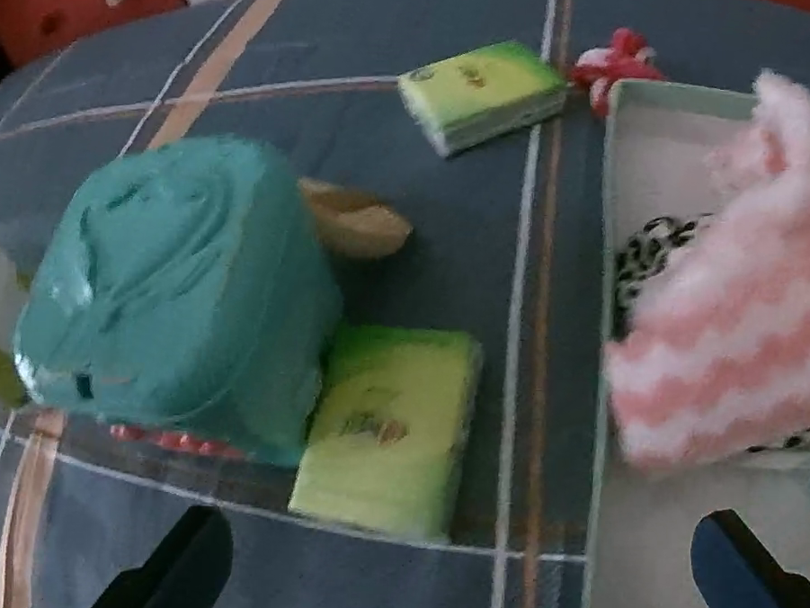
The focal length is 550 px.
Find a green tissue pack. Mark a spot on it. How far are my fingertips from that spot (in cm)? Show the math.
Where the fingertips would meet: at (461, 501), depth ≈ 12.9 cm
Green tissue pack: at (394, 415), depth ≈ 16.1 cm
Ahead = object depth - fingertip depth = 16.1 - 12.9 = 3.2 cm
Right of the fingertips ≈ -1.9 cm
Down from the fingertips ≈ -1.7 cm
Total distance = √(ahead² + right² + down²) = √(3.2² + (-1.9)² + (-1.7)²) = 4.1 cm
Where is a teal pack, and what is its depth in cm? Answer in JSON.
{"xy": [184, 301], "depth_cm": 11.4}
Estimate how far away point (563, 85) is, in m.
0.223
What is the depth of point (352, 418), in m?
0.162
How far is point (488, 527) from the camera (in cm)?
16.4
